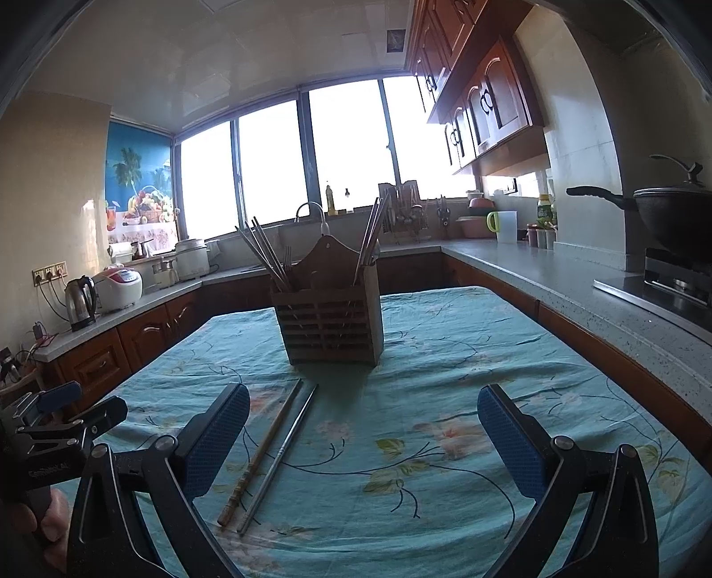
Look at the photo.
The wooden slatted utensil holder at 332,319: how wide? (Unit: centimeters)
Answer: Roughly 15.4 centimeters.
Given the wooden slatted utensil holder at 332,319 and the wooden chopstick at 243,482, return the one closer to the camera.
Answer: The wooden chopstick.
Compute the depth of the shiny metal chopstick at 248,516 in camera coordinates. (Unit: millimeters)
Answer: Roughly 149 millimeters.
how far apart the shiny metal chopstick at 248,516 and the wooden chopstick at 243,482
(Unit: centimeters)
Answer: Roughly 3.9 centimeters.
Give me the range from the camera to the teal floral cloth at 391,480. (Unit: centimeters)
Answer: Roughly 18.2 centimeters.
